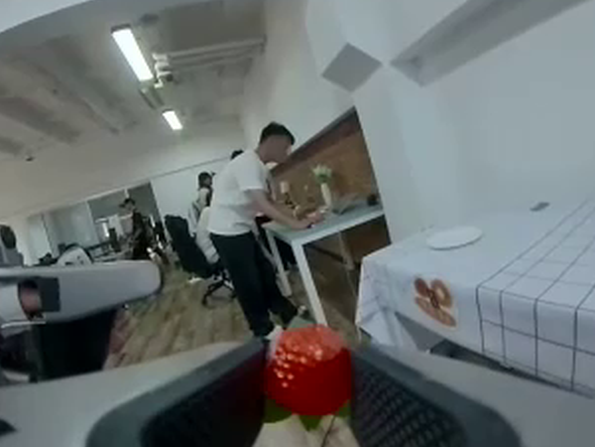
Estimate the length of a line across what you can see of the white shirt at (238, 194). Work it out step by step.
Actual size ≈ 52.2 cm
Edges: (235, 233), (243, 154)
Apparent size = √((243 - 235)² + (233 - 154)²) = 79 px
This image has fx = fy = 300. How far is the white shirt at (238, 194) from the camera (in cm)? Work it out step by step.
Distance = focal length · actual size / apparent size = 300 · 52.2 / 79 = 198.2 cm
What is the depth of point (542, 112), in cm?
88.3
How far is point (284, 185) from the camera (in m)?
4.551
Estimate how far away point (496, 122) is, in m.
1.081
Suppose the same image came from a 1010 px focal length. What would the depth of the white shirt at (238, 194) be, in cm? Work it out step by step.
Distance = focal length · actual size / apparent size = 1010 · 52.2 / 79 = 667.4 cm
